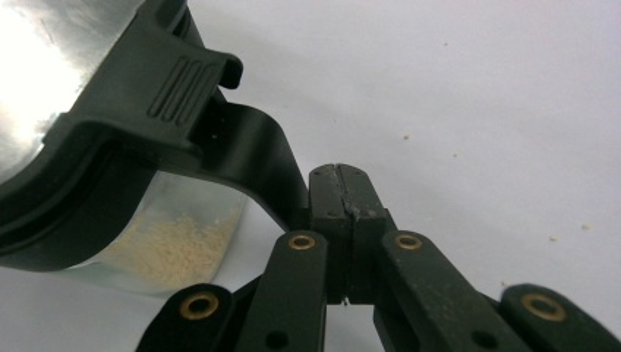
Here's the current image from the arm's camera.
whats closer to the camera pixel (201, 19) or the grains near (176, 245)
The grains near (176, 245).
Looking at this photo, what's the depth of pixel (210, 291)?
2 in.
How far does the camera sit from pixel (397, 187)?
5 in.
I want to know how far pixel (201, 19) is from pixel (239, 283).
7 in.
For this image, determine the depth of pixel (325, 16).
8 in.
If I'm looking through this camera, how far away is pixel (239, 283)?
5 in.
